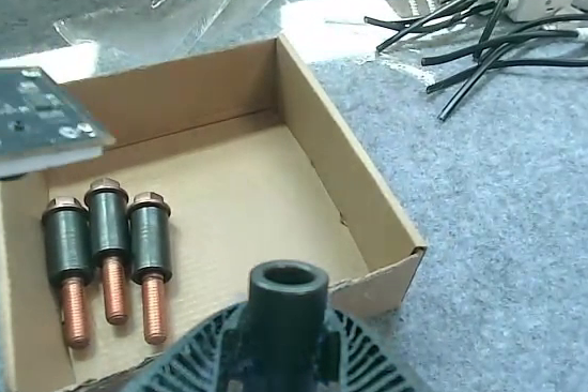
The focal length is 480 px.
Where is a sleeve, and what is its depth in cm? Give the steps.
Position in the image: (284, 335)
Edges: (240, 336), (319, 346)
Span in pixels = sqrt((319 - 240)**2 + (346 - 336)**2) = 80 px
Real span ~ 1.9 cm
Distance from the camera = focal length * real span / span in pixels = 480 * 1.9 / 80 = 11.4 cm
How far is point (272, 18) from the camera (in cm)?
36.6
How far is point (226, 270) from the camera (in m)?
0.235
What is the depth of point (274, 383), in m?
0.116
